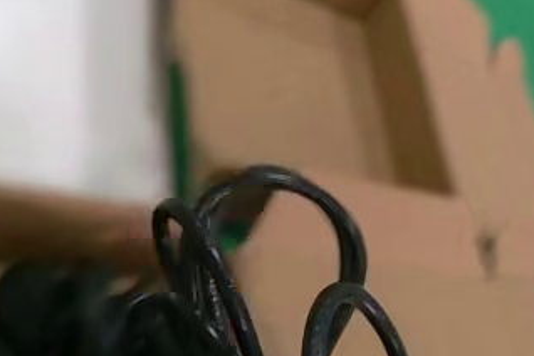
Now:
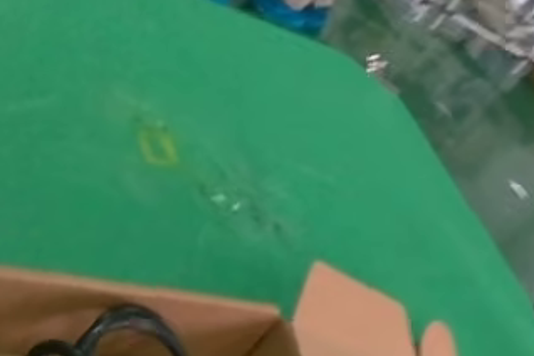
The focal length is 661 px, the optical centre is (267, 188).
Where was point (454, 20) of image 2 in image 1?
out of view
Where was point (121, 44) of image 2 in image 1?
out of view
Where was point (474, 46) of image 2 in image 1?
out of view
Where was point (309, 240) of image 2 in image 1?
out of view
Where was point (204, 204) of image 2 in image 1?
out of view
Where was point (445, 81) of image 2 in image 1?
out of view
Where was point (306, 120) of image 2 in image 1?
out of view
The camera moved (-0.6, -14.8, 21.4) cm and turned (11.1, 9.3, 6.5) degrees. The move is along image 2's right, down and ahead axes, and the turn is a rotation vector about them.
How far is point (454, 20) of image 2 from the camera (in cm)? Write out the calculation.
Match in image 1: out of view, so can't triangulate
Depth ≈ 496.8 cm
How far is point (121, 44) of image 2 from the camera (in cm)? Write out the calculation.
Match in image 1: out of view, so can't triangulate
Depth ≈ 60.1 cm
